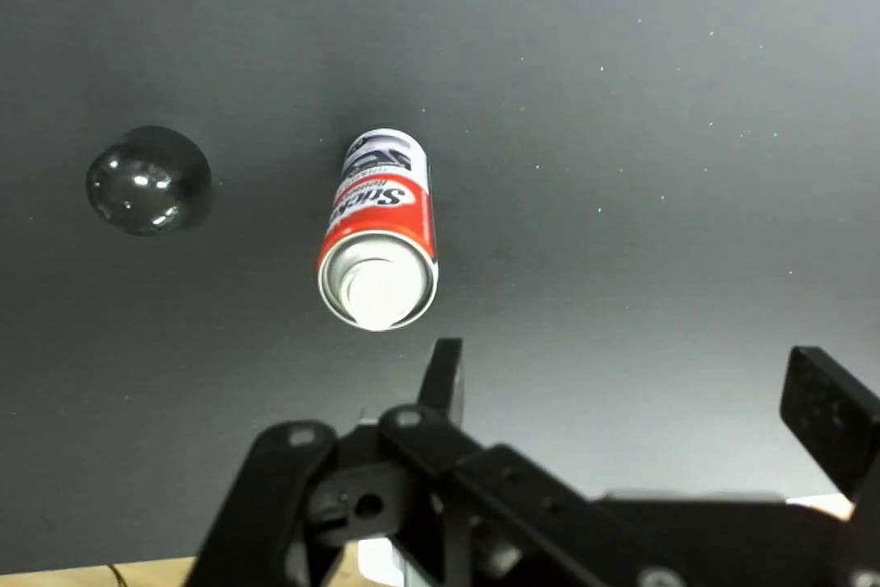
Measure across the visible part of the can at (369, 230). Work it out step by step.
True span ≈ 4.7 cm
Edges: (327, 230), (433, 230)
Span in the image = 433 - 327 = 106 px
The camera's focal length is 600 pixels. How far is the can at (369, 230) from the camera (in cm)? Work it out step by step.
Distance = focal length * true span / span in the image = 600 * 4.7 / 106 = 26.6 cm
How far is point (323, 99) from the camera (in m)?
0.356
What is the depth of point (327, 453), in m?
0.103
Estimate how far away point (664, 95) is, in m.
0.386
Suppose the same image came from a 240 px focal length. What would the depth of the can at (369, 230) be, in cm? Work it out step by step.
Distance = focal length * true span / span in the image = 240 * 4.7 / 106 = 10.6 cm
